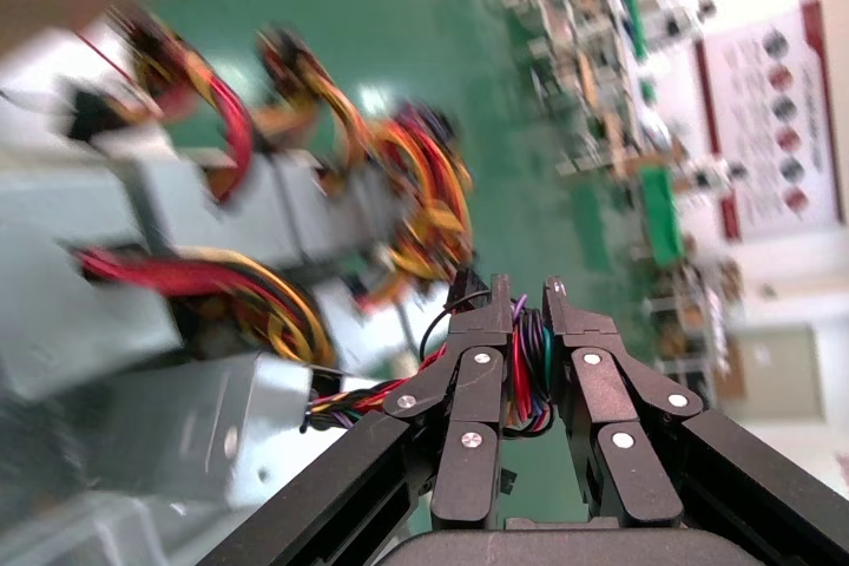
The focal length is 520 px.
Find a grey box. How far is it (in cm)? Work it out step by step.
Pixel: (196, 442)
Endpoints: (189, 498), (209, 362)
Span in the image = √((209 - 189)² + (498 - 362)²) = 137 px
Real span ≈ 6.6 cm
Distance = focal length × real span / span in the image = 520 × 6.6 / 137 = 25.1 cm
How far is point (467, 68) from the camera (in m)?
2.590
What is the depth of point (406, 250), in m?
0.372
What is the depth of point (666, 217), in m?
5.048
